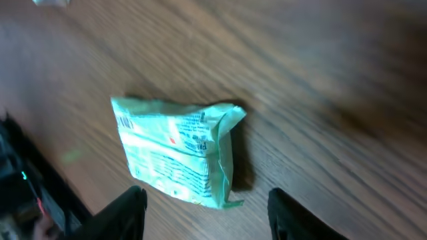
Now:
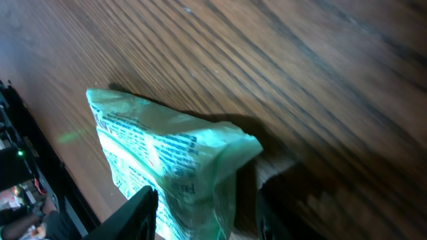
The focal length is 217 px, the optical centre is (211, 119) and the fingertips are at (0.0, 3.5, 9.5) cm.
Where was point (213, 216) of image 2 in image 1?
[219, 166]
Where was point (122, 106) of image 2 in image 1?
[143, 106]
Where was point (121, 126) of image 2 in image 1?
[147, 117]
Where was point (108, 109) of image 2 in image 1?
[132, 109]
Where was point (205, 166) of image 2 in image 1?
[211, 129]
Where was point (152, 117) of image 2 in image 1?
[169, 108]
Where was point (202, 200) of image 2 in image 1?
[211, 153]
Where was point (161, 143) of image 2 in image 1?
[181, 120]
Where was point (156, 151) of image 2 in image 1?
[177, 128]
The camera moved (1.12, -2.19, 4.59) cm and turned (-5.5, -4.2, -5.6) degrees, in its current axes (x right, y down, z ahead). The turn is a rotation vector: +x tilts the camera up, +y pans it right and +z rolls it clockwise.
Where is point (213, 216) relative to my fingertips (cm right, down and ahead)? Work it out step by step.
Same point in image 1: (219, 166)
Lens distortion: small
With the camera's turn undone = (219, 166) rotated by (5.5, 4.2, 5.6) degrees = (231, 146)
Shift in y = 146 - 216 = -70 px
Pixels from centre = 146 - 119 = 27 px
Depth = (focal length * move down - pixels from centre * move ahead) / shift = (217 * (-2.19) - 27 * 4.59) / (-70) = (-475.23 - 123.93) / (-70) = -599.16 / (-70) = 8.6 cm
Right of the camera = (x - centre x) * depth / focal length = (213 - 211) * 8.6 / 217 = 0.1 cm
Down from the camera = (y - centre y) * depth / focal length = (216 - 119) * 8.6 / 217 = 3.8 cm
Offset = (right, down, depth) - fingertips = (0.1, 3.8, 8.6) - (0.0, 3.5, 9.5) = (0.1, 0.3, -0.9) cm
Between the fingers? yes
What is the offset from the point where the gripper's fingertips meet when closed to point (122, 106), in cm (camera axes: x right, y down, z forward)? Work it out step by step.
Same point in image 1: (143, 106)
Lens distortion: small
With the camera's turn undone = (143, 106) rotated by (5.5, 4.2, 5.6) degrees = (162, 80)
Shift in x = 162 - 122 = 40 px
Pixels from centre = 162 - 211 = -49 px
Depth = (focal length * move right - pixels from centre * move ahead) / shift = (217 * 1.12 - (-49) * 4.59) / 40 = (243.04 - (-224.91)) / 40 = 467.95 / 40 = 11.7 cm
Right of the camera = (x - centre x) * depth / focal length = (122 - 211) * 11.7 / 217 = -4.8 cm
Down from the camera = (y - centre y) * depth / focal length = (106 - 119) * 11.7 / 217 = -0.7 cm
Offset = (right, down, depth) - fingertips = (-4.8, -0.7, 11.7) - (0.0, 3.5, 9.5) = (-4.8, -4.2, 2.2) cm
Between the fingers? no
